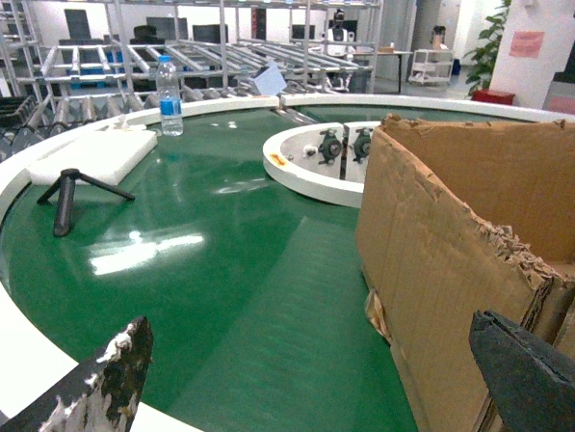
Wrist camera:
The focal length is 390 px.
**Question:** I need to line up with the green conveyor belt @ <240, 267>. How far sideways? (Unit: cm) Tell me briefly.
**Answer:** About 6.3 centimeters to the left.

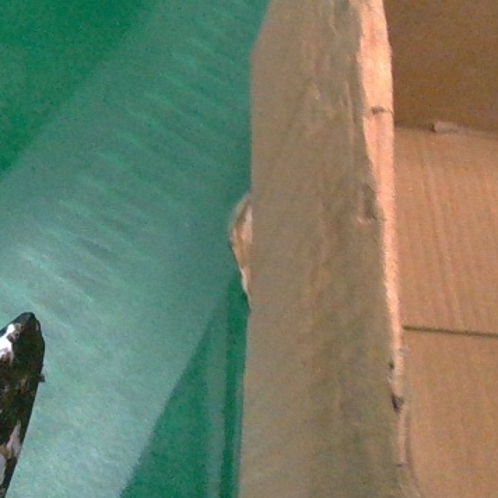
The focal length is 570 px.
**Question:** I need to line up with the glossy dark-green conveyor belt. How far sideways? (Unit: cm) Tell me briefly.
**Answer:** About 15.4 centimeters to the left.

